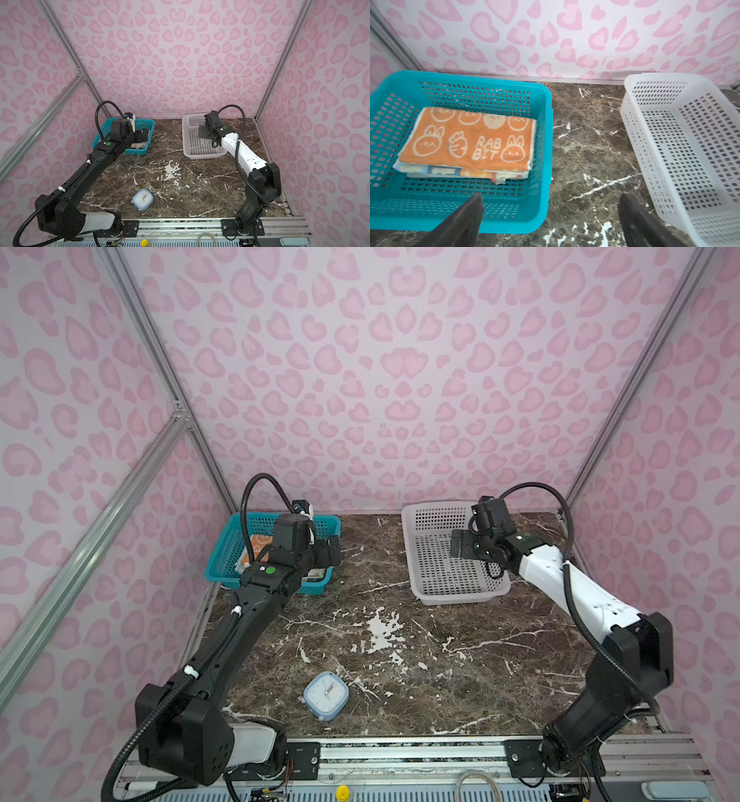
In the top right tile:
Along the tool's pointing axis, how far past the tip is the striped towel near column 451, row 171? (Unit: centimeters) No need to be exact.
approx. 15cm
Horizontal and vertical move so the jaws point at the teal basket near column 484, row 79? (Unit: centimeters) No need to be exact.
left by 14cm; up by 2cm
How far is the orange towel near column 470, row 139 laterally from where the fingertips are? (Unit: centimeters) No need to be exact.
left by 17cm
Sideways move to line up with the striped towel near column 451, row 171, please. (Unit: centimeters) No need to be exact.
left by 19cm
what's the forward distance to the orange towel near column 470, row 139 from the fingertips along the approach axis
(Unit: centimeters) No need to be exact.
approx. 20cm
